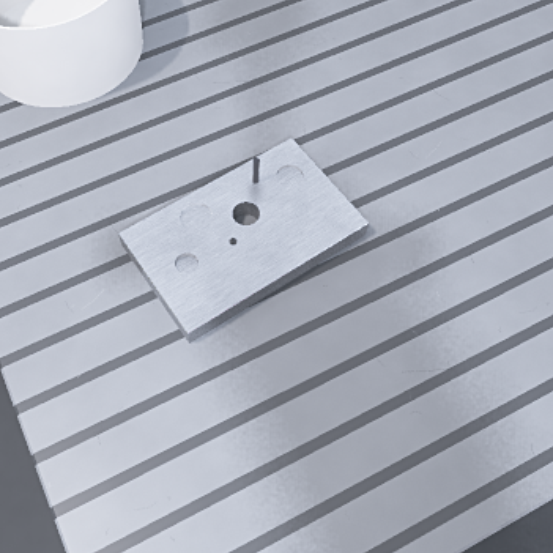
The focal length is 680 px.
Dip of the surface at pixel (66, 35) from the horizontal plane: 90°
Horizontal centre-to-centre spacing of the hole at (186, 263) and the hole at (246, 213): 6 centimetres
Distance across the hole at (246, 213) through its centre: 2 centimetres
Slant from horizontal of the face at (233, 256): 0°
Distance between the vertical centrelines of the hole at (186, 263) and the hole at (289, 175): 11 centimetres
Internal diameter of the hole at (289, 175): 2 centimetres
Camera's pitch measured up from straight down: 28°
